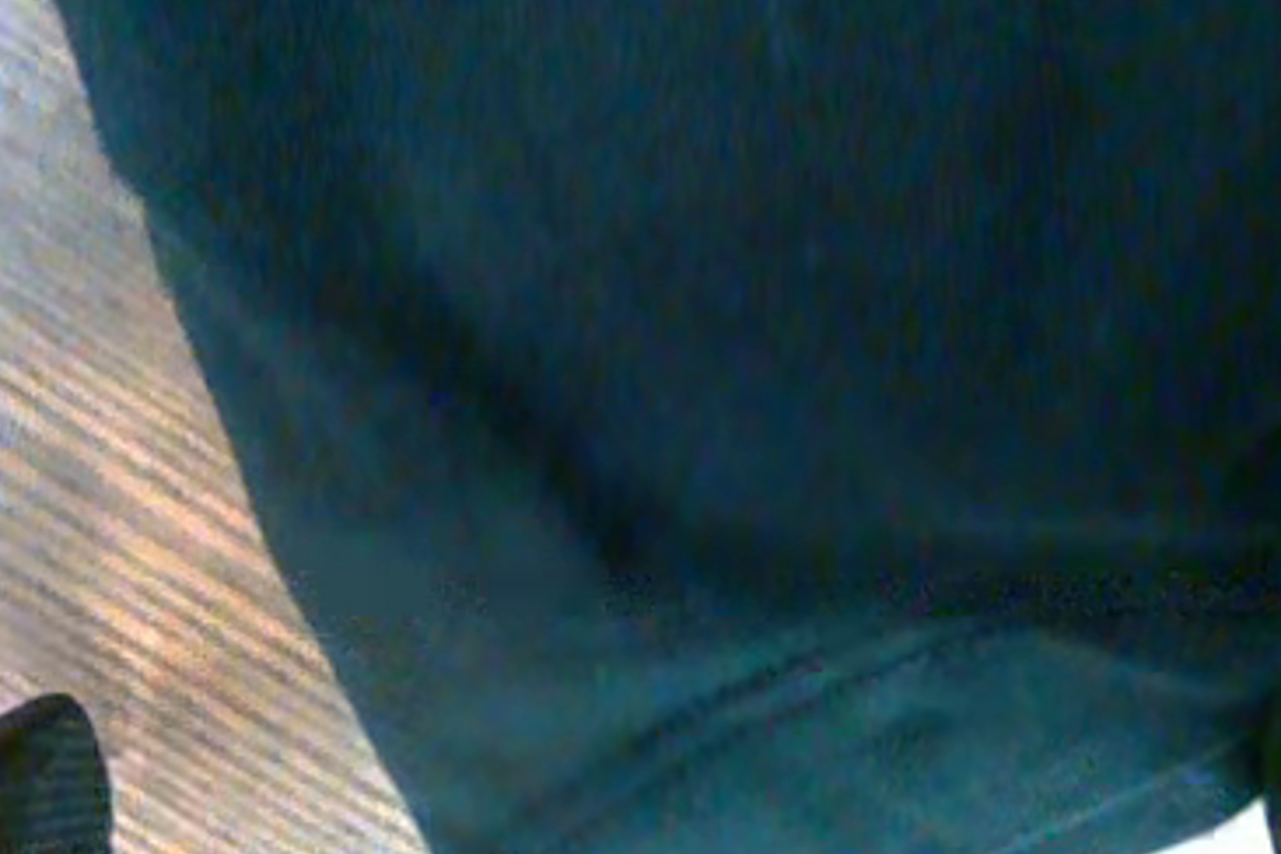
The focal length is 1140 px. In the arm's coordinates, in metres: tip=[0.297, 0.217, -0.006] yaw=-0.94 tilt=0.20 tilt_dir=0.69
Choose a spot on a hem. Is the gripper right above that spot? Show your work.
Hem: at (866, 736)
Where the gripper would land: (642, 740)
Error right in the image ≈ 0.019 m
Error up in the image ≈ 0.001 m
Image right, in the arm's axes = (cos(yaw), sin(yaw)) = (cos(-0.94), sin(-0.94)) = (0.590, -0.808)
Image up, in the arm's axes = (-sin(yaw), cos(yaw)) = (0.808, 0.590)
Move = error right × image right + error up × image up = 0.019 × (0.590, -0.808) + 0.001 × (0.808, 0.590) = (0.012, -0.015) m
Goal = tip + move = (0.297, 0.217) + (0.012, -0.015) = (0.309, 0.202) m
Length of the move = √(0.012² + (-0.015)²) = 0.019 m
Lined up (within 0.02 m)? 0.019 < 0.02, so yes
